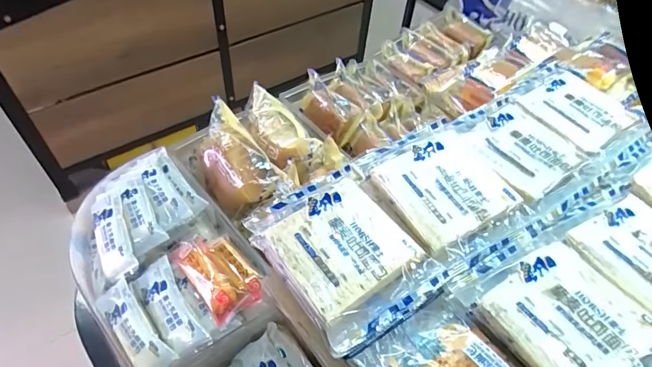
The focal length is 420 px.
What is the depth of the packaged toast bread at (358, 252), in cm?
35.5
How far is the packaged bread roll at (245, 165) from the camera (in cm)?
59.4
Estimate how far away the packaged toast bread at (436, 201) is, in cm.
38.1
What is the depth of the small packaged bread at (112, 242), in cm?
51.4
